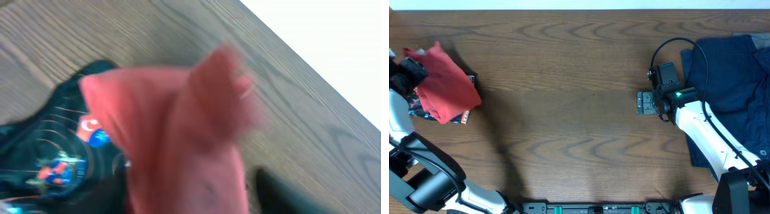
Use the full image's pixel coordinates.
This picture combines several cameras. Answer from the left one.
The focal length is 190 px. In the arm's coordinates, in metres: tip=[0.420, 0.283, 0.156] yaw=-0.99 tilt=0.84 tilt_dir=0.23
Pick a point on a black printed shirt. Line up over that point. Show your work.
Black printed shirt: pixel (48, 155)
Going straight down, the gripper lands at: (143, 172)
Error right in the picture ≈ -0.101 m
Error up in the picture ≈ 0.015 m
Picture right, in the arm's axes = (cos(yaw), sin(yaw)) = (cos(-0.99), sin(-0.99)) = (0.549, -0.836)
Picture up, in the arm's axes = (-sin(yaw), cos(yaw)) = (0.836, 0.549)
Move = error right × picture right + error up × picture up = -0.101 × (0.549, -0.836) + 0.015 × (0.836, 0.549) = (-0.043, 0.093) m
New position = tip + move = (0.420, 0.283) + (-0.043, 0.093) = (0.377, 0.376) m
Distance to move = √((-0.043)² + 0.093²) = 0.102 m
Already lined up (within 0.02 m)? 0.102 ≥ 0.02, so no
